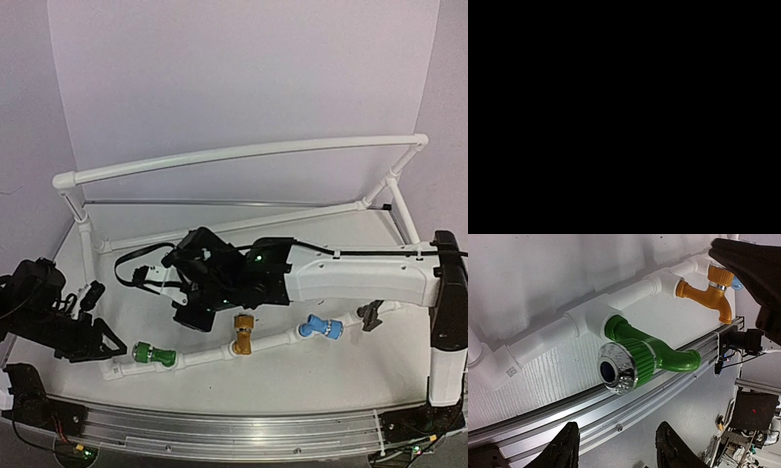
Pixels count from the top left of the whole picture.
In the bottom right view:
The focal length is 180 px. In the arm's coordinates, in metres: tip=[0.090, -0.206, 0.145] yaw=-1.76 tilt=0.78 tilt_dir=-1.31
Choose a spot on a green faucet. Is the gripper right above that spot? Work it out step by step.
Green faucet: pixel (656, 356)
Where the gripper would land: (540, 367)
Gap right in the picture ≈ 0.051 m
Gap up in the picture ≈ 0.030 m
Picture right, in the arm's axes = (cos(yaw), sin(yaw)) = (cos(-1.76), sin(-1.76)) = (-0.188, -0.982)
Picture up, in the arm's axes = (-sin(yaw), cos(yaw)) = (0.982, -0.188)
Move = gap right × picture right + gap up × picture up = 0.051 × (-0.188, -0.982) + 0.030 × (0.982, -0.188) = (0.020, -0.056) m
Goal = tip + move = (0.090, -0.206) + (0.020, -0.056) = (0.110, -0.262) m
Distance to move = √(0.020² + (-0.056)²) = 0.059 m
Lined up (within 0.02 m)? 0.059 ≥ 0.02, so no
